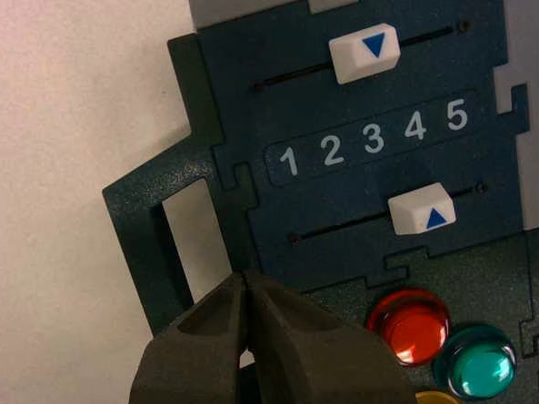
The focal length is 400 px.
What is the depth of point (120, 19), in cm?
20.3
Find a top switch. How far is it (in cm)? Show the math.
Location: (364, 50)
Opposite edges: (358, 31), (372, 75)
Size in the image = sqrt((372 - 358)**2 + (75 - 31)**2) = 46 px
Physical size ~ 1.4 cm
Distance = focal length * physical size / size in the image = 400 * 1.4 / 46 = 12.2 cm
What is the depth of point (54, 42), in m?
0.205
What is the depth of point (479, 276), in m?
0.151
